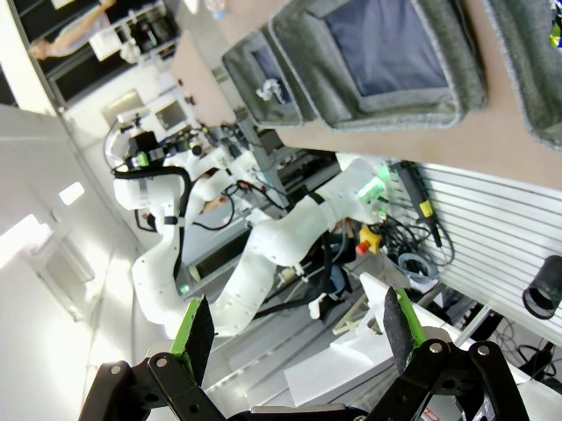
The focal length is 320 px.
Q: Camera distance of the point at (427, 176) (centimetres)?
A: 71
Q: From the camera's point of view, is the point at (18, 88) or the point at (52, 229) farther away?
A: point at (18, 88)
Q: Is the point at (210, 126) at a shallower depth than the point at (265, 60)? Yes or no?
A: No.
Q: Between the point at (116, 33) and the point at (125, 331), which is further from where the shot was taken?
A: point at (116, 33)
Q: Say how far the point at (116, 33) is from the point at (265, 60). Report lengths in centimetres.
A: 491
